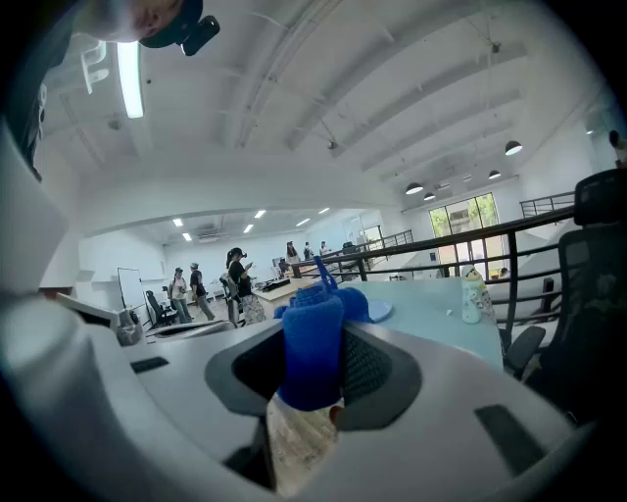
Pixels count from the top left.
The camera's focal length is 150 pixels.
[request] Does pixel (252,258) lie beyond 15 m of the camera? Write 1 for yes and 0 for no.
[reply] 0
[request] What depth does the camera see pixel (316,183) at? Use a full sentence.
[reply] The distance from the camera to pixel (316,183) comes out to 3.70 m.
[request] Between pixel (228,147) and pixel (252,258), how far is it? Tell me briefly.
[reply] The distance from pixel (252,258) to pixel (228,147) is 4.49 m.
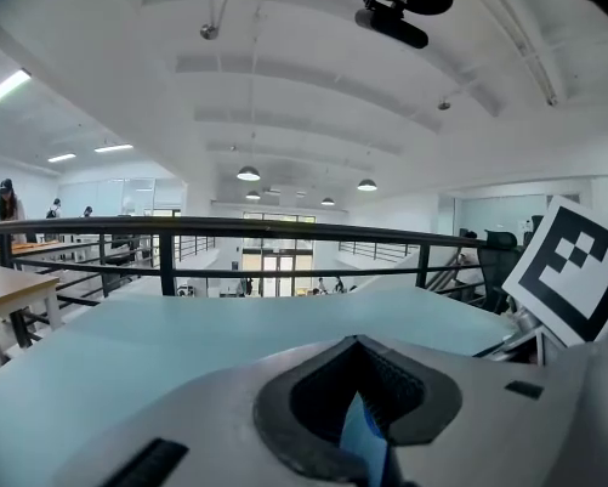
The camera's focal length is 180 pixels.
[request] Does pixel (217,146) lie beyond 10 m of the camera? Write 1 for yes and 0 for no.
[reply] 0
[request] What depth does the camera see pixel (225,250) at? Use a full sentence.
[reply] The distance from the camera to pixel (225,250) comes out to 6.89 m.
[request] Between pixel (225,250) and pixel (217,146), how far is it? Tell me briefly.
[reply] The distance from pixel (217,146) to pixel (225,250) is 3.80 m.
